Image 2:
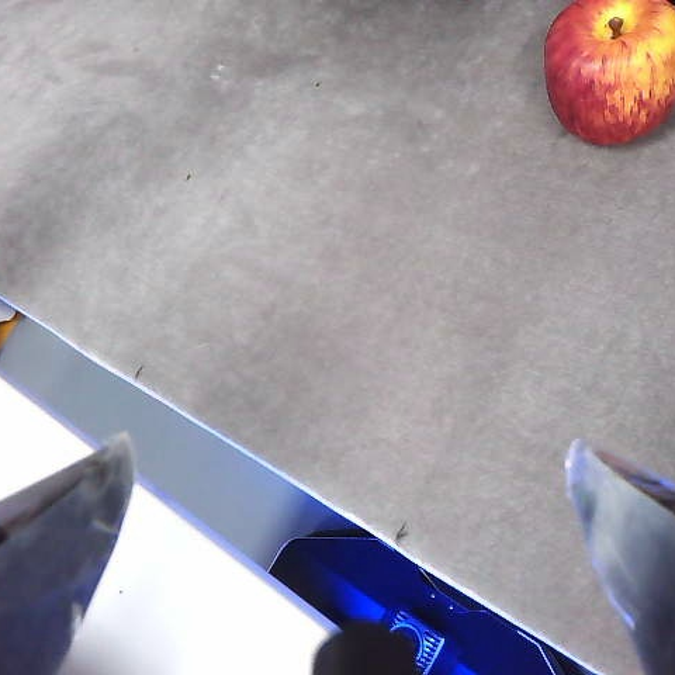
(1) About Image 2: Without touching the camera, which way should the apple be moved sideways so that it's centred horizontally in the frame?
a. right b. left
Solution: b
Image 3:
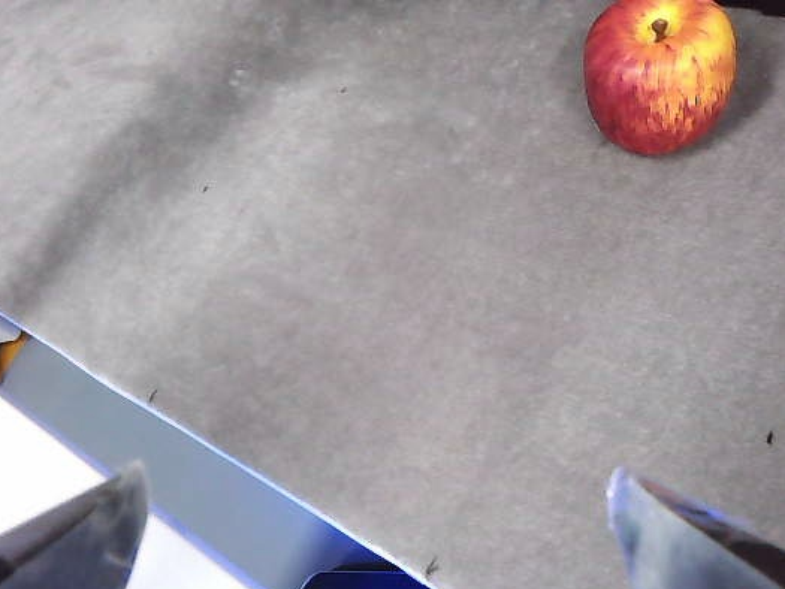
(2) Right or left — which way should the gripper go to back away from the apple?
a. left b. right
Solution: a
